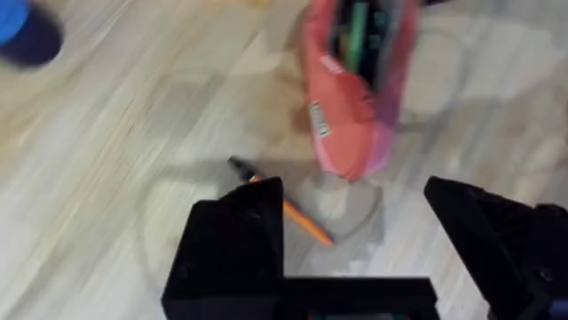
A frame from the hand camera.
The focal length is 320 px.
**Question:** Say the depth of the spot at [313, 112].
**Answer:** The camera is 0.347 m from the spot at [313, 112].

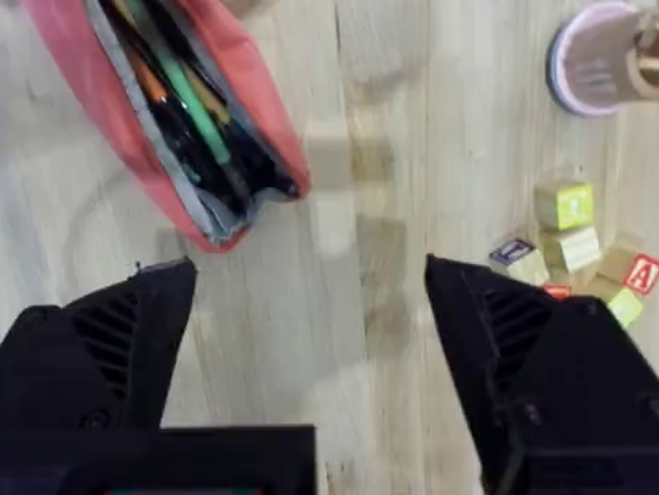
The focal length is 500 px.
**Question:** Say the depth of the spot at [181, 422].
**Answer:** The camera is 0.410 m from the spot at [181, 422].

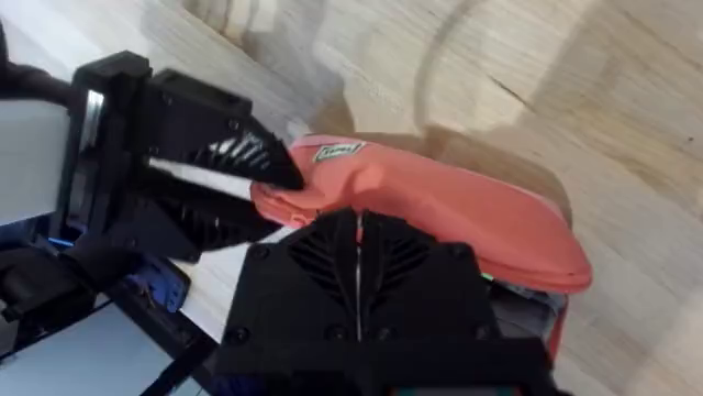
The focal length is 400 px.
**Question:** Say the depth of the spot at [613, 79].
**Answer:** The camera is 0.230 m from the spot at [613, 79].

